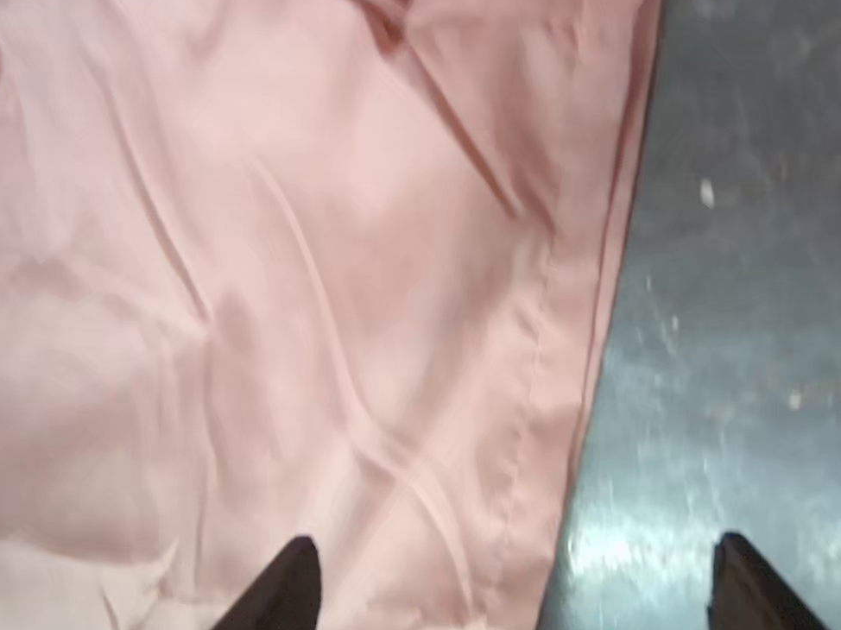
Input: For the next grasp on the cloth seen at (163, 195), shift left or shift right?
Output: Left
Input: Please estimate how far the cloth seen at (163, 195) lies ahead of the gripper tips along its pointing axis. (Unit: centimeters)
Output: 16.1 centimeters
